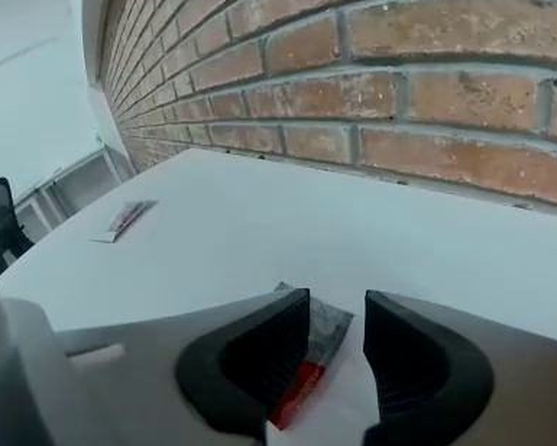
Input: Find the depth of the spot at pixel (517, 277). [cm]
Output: Around 8.8 centimeters.
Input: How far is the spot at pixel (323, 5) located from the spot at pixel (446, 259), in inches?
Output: Around 9.8 inches.
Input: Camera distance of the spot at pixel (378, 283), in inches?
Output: Around 5.3 inches.
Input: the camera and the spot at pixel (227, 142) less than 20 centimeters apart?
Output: Nope.
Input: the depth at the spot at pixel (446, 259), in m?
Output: Around 0.123 meters.
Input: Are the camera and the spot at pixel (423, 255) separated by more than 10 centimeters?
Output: Yep.
